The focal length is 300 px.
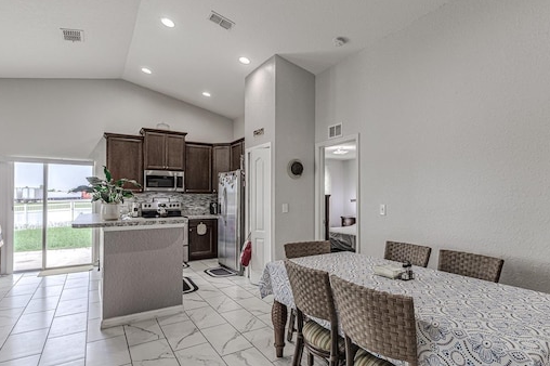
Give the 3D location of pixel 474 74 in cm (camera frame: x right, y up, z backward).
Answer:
(183, 99, -267)

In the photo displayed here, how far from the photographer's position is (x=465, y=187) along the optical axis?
2705 millimetres

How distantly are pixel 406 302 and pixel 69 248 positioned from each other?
6661mm

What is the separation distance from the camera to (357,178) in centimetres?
386

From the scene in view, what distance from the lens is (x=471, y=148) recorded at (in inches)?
105

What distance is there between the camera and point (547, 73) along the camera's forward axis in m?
2.19

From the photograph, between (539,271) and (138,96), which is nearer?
(539,271)

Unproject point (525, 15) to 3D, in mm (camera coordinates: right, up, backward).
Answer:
(2011, 1336, -2329)

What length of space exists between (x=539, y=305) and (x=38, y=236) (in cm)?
713

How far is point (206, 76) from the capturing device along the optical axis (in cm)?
542

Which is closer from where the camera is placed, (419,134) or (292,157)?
(419,134)

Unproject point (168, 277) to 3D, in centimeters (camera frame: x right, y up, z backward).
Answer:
(-121, -109, -356)

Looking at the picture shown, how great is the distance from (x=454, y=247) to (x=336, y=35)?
8.92ft

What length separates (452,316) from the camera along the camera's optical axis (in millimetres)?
1354

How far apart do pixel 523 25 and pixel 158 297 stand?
4.35m

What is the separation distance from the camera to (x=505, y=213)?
2411 mm

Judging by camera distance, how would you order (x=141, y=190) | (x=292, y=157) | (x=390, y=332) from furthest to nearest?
1. (x=141, y=190)
2. (x=292, y=157)
3. (x=390, y=332)

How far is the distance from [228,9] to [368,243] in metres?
3.20

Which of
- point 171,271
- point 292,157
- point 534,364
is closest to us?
point 534,364

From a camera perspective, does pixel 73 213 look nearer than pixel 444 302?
No

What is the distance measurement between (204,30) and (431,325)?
4.13 m

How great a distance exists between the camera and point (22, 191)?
223 inches

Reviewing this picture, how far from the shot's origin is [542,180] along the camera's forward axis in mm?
2187
